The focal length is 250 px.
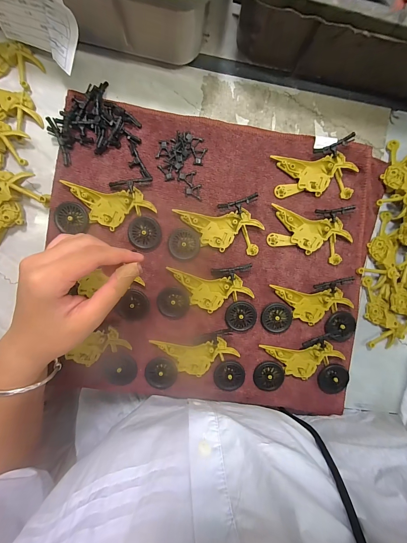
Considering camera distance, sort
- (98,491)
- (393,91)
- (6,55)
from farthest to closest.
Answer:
(393,91) > (6,55) > (98,491)

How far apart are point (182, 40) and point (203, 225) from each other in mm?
189

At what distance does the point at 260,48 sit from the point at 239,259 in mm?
237

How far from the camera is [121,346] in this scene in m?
0.301

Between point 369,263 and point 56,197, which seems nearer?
point 56,197

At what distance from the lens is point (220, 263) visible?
1.020ft

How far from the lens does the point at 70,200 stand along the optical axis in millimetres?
295

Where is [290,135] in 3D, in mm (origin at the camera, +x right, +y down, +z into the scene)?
(107, -167, 310)

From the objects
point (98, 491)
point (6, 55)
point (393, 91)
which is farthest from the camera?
point (393, 91)

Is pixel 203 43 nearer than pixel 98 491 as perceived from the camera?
No

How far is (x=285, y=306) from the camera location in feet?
1.029

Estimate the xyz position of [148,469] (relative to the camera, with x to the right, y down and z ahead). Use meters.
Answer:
(-0.042, 0.151, 0.192)

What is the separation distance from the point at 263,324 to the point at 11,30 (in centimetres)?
42.4

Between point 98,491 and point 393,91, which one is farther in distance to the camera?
point 393,91

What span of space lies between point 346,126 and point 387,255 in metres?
0.172

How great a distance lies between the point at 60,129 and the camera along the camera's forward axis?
280mm

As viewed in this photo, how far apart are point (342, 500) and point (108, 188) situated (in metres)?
0.350

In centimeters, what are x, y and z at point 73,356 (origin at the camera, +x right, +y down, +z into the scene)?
(-15.2, 9.9, 29.6)

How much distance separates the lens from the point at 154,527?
0.158 meters

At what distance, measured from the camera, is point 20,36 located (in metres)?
0.273

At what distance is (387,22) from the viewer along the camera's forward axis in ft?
0.717

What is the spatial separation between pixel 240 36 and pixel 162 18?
0.328ft

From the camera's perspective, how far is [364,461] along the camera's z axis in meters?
0.191
